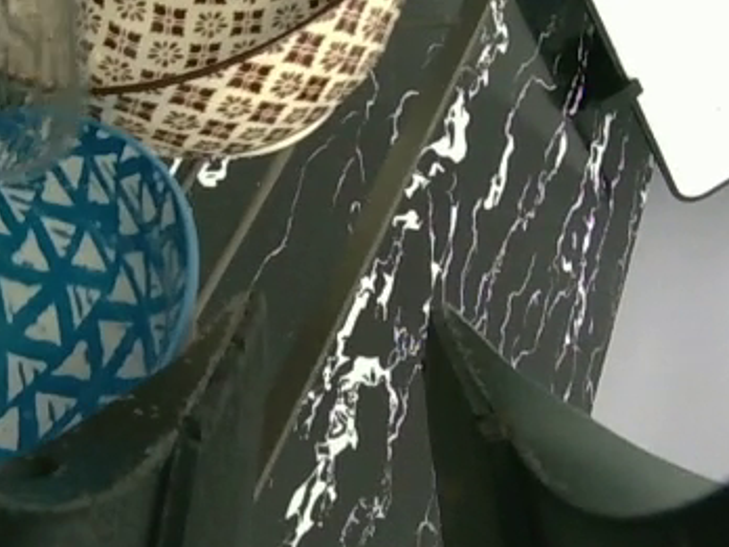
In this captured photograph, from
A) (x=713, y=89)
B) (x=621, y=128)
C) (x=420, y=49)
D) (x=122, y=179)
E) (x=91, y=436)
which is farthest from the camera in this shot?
(x=621, y=128)

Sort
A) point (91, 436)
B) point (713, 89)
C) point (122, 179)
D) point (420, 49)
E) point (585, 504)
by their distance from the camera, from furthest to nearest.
point (713, 89) > point (420, 49) > point (122, 179) > point (91, 436) > point (585, 504)

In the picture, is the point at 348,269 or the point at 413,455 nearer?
the point at 348,269

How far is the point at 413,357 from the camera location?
0.422m

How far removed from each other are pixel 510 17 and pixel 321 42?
346 millimetres

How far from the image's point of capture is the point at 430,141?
0.423 metres

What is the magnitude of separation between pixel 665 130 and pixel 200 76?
0.510 meters

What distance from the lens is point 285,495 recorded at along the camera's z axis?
354mm

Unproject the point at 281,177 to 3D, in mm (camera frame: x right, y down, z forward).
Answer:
(-34, -40, 339)

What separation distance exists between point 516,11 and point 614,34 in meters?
0.086

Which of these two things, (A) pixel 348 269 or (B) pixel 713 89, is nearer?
(A) pixel 348 269

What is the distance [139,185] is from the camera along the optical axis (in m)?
0.166

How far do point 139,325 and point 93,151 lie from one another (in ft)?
0.127

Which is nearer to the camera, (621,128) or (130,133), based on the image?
(130,133)

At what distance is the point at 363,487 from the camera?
1.296 feet

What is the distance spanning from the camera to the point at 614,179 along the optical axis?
24.30 inches

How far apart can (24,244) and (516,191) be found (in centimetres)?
35.7

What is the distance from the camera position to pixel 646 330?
657 millimetres

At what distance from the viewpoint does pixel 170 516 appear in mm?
77

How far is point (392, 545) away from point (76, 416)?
271 mm

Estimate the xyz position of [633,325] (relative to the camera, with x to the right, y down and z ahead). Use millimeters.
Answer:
(213, 41, 656)

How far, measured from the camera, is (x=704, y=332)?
2.079 ft

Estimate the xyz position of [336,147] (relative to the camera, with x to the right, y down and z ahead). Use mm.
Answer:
(-13, -56, 365)
